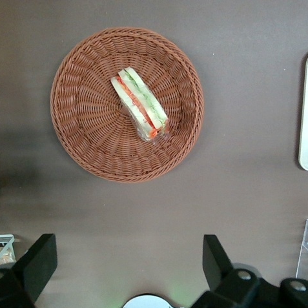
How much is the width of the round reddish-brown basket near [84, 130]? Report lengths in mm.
Approx. 290 millimetres
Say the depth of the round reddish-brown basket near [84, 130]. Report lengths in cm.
Approx. 53.1 centimetres
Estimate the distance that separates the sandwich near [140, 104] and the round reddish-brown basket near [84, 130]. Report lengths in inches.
Approx. 6.3 inches
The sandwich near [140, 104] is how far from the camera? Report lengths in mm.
Approx. 433 millimetres
